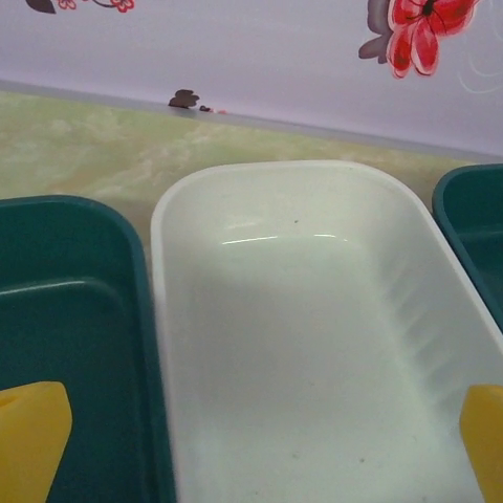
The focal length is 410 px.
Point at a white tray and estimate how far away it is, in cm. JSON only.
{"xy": [291, 314], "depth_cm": 26.5}
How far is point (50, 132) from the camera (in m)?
0.351
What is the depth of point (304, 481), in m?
0.208
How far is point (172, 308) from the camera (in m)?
0.206
